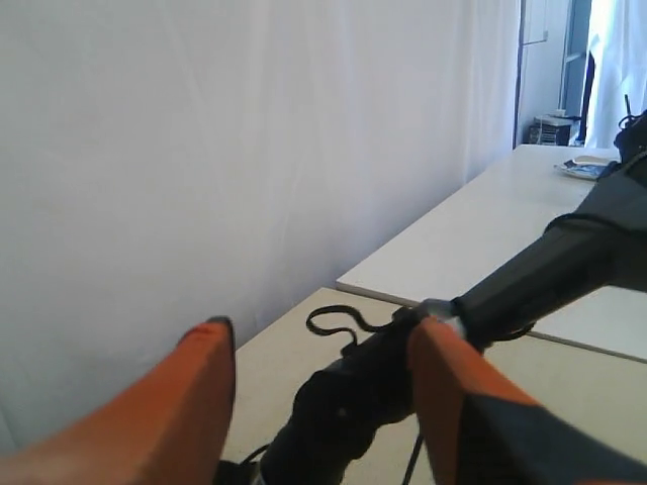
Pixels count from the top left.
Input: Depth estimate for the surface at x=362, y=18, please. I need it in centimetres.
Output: 111.9
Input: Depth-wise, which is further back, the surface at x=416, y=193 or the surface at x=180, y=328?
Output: surface at x=416, y=193
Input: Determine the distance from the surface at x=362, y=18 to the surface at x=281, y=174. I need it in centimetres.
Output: 42.0
